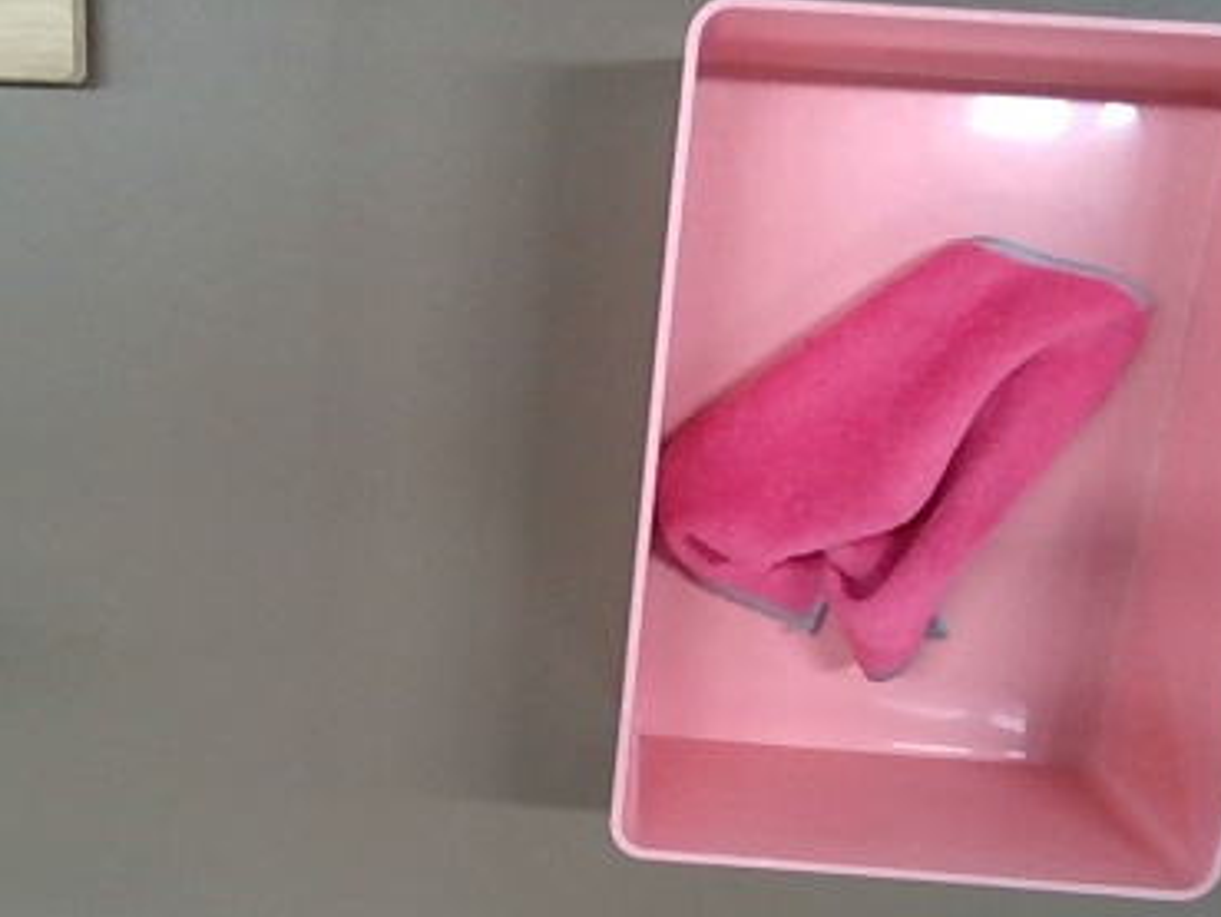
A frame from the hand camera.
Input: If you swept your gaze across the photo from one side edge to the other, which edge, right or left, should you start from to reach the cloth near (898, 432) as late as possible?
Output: left
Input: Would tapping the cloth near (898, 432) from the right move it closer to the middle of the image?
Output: yes
